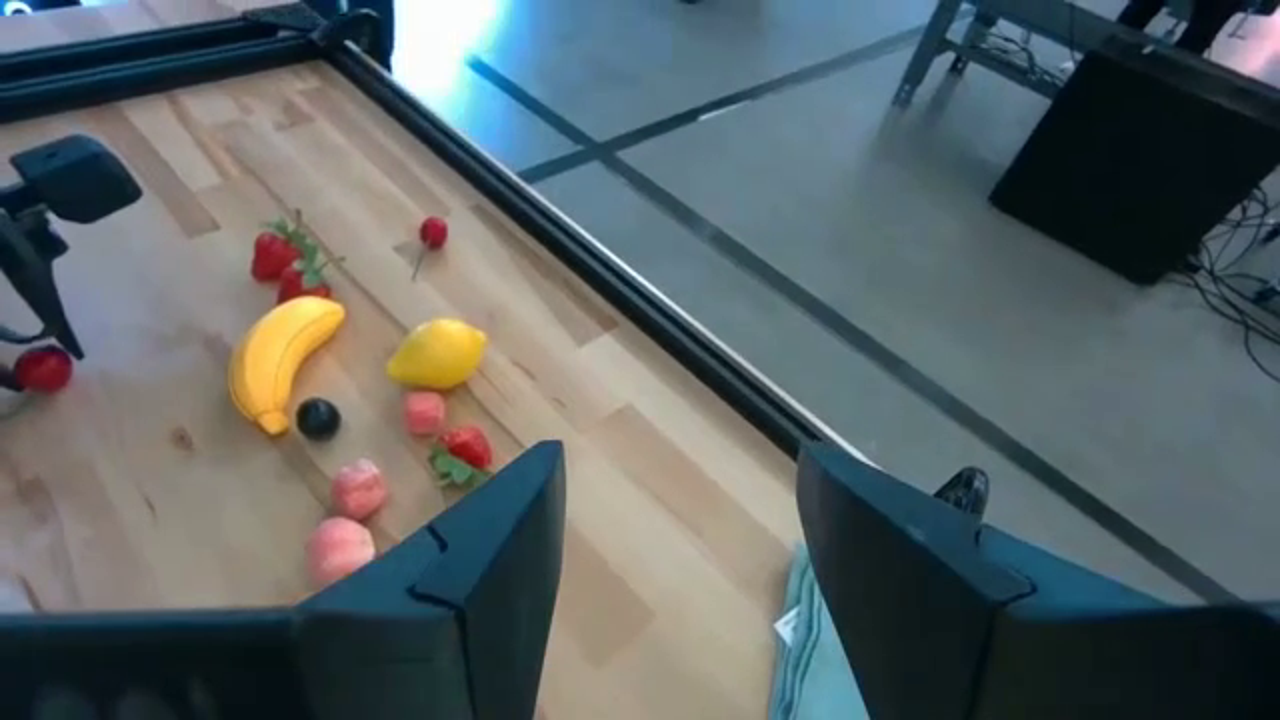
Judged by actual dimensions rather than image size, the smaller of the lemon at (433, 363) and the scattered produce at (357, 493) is the scattered produce.
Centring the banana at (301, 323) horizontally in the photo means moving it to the right.
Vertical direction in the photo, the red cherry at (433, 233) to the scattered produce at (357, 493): down.
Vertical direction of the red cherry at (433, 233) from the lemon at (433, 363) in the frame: up
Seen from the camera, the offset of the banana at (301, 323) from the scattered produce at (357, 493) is 6 centimetres to the left, 9 centimetres up and 6 centimetres forward.
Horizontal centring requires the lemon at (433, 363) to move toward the right.
